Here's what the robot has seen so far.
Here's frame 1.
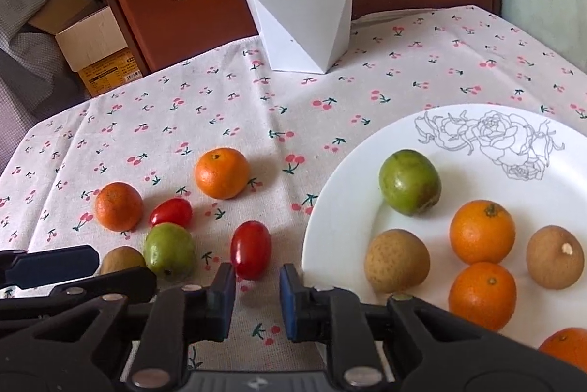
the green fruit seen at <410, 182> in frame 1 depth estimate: 157 mm
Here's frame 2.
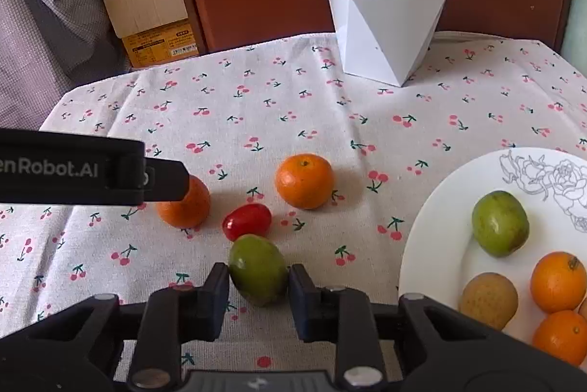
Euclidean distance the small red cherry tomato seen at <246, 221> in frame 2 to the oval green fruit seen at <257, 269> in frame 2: 48 mm
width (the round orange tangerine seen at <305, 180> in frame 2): 34 mm
